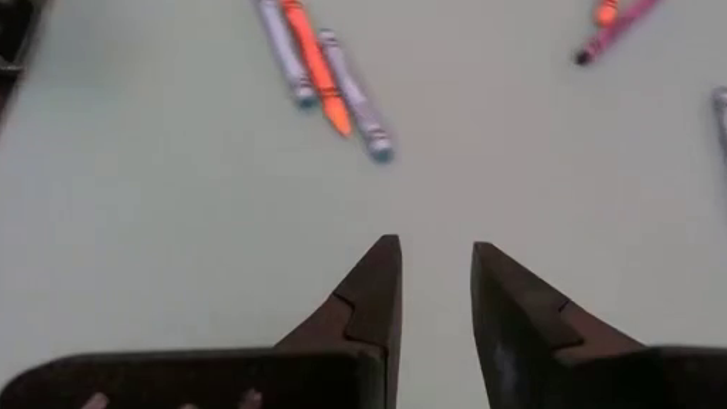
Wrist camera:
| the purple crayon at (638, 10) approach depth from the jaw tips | 20.5 cm |
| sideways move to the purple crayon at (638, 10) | Right: 13.7 cm |
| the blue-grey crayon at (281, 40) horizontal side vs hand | Left |
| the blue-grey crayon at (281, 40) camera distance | 24.7 cm |
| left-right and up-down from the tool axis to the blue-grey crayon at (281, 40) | Left: 7.3 cm, up: 4.1 cm |
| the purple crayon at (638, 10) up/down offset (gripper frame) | Up: 5.7 cm |
